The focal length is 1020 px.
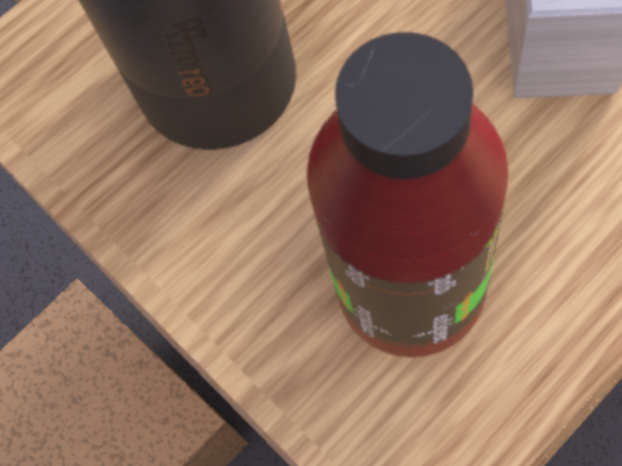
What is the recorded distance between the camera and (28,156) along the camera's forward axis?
0.379m

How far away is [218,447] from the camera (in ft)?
2.226

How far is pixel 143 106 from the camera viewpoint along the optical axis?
1.175 ft

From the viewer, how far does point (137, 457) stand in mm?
646

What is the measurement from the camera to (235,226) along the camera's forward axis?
14.22 inches

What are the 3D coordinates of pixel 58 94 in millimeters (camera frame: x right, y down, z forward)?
(-93, -51, 387)

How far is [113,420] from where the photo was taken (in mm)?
656

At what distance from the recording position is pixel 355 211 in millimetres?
242

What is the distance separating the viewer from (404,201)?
233 mm

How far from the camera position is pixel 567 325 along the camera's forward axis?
33.6 centimetres
